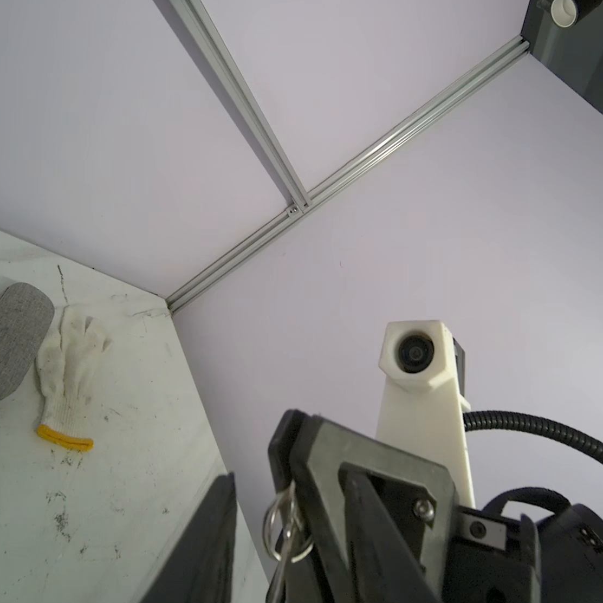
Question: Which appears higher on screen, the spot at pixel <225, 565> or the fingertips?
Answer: the fingertips

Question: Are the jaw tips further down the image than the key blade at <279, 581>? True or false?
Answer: false

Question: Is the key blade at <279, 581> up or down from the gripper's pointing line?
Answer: down

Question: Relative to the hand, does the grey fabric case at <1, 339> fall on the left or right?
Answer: left

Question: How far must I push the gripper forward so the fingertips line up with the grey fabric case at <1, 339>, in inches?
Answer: 10.5 inches

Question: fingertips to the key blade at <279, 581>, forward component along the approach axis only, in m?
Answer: 0.008 metres

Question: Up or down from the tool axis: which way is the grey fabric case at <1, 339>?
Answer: down

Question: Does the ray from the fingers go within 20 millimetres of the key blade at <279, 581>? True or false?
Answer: false

